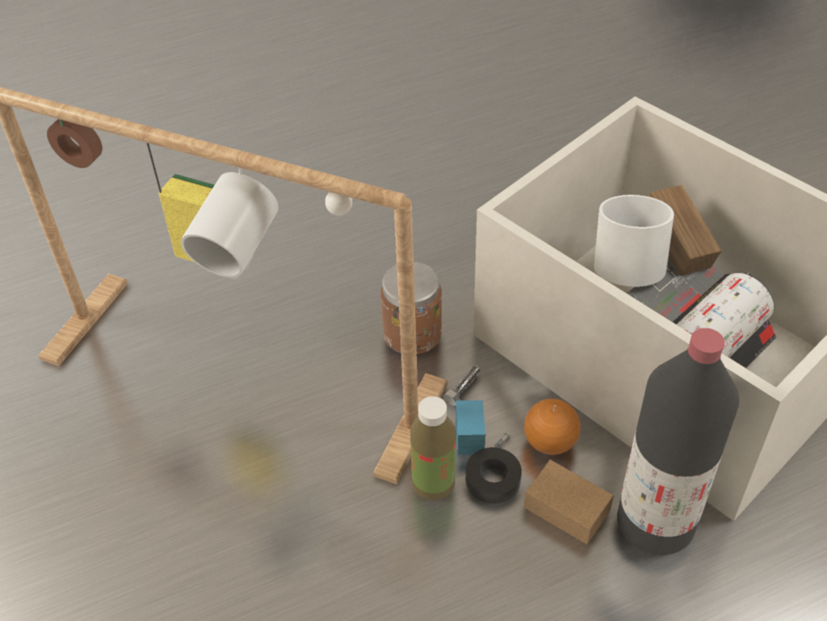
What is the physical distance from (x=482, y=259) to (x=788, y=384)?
1.282ft

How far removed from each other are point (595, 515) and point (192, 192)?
0.565 metres

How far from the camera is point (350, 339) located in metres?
1.363

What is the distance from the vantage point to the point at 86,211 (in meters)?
1.544

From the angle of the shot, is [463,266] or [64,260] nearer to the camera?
[64,260]

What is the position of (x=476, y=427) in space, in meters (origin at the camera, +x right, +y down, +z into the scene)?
(0.074, 0.137, 1.213)

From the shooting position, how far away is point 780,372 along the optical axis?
1305mm

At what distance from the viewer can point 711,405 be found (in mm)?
961

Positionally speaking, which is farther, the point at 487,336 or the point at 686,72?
the point at 686,72

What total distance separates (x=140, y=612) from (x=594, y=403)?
56.7 centimetres

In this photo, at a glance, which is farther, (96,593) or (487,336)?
(487,336)

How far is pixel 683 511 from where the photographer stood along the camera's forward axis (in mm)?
1075

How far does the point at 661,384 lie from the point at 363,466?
1.310 ft

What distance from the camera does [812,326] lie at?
4.316ft

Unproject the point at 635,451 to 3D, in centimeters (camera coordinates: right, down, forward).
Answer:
(22.7, 14.4, 106.2)

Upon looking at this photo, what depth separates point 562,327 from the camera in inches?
47.46

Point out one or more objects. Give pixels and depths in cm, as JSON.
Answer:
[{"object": "jar", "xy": [423, 308], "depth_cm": 128.0}, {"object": "box", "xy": [568, 501], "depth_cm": 115.1}]

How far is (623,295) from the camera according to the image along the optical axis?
110.4 centimetres
